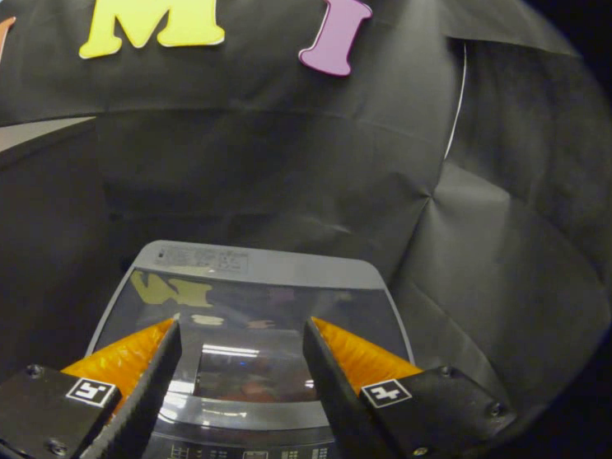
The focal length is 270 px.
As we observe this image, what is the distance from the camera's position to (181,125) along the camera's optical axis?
1.760ft

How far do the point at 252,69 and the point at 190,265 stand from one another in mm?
512

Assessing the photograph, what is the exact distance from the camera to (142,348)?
0.310 feet

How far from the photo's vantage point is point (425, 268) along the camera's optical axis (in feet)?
2.229

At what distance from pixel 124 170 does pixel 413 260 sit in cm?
84.5

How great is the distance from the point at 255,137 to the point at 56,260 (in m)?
0.550

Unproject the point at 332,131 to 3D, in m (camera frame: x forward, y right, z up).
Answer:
(0.665, 0.081, 0.296)

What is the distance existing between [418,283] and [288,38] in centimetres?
79.5

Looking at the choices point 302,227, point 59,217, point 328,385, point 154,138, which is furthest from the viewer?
point 302,227

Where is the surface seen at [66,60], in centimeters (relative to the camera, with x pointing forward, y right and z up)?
(29.7, -55.0, 49.2)

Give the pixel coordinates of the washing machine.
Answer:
(249, 267)

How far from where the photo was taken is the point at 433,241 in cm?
66.0

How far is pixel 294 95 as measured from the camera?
572mm

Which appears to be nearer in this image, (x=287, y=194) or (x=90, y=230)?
(x=90, y=230)

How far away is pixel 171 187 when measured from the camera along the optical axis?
0.642m

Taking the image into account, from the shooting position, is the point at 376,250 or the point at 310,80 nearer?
the point at 310,80

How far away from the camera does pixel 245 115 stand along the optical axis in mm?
573

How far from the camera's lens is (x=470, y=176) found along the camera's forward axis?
0.565 m
